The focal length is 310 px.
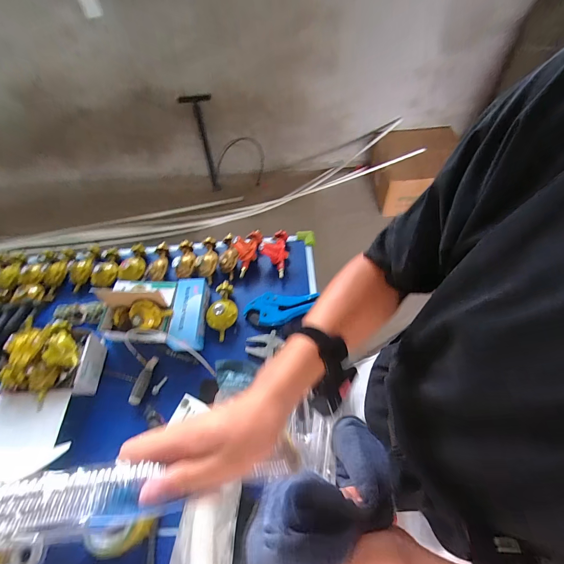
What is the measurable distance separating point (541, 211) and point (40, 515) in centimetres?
37.5

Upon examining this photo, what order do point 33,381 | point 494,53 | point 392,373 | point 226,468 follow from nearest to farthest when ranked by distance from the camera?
point 226,468 → point 392,373 → point 33,381 → point 494,53

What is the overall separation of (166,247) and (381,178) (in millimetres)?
1471

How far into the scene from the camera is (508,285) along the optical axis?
217 mm

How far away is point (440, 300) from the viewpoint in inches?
11.84

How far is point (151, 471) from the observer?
0.776 ft

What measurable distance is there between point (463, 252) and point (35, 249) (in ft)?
7.684

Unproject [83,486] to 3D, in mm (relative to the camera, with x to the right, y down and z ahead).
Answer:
(-133, 137, 206)

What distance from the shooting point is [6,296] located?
897 millimetres

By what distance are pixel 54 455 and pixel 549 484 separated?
0.762m

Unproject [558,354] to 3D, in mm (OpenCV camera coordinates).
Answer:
(168, 44, 187)

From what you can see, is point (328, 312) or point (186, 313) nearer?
point (328, 312)

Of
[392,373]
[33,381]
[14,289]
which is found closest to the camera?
[392,373]

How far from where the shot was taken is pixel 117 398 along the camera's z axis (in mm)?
739

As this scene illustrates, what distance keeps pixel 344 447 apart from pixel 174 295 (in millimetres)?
588

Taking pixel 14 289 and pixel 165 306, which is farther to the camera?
pixel 14 289

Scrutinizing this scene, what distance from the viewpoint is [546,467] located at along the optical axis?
0.205 m

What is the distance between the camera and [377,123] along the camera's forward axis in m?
2.067

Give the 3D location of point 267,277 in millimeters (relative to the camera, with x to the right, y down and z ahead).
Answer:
(-41, -13, 907)

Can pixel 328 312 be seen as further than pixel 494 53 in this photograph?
No

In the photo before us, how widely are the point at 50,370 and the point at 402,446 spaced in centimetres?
73.6

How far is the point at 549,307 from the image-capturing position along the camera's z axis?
7.52 inches

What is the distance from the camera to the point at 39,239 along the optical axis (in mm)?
1868
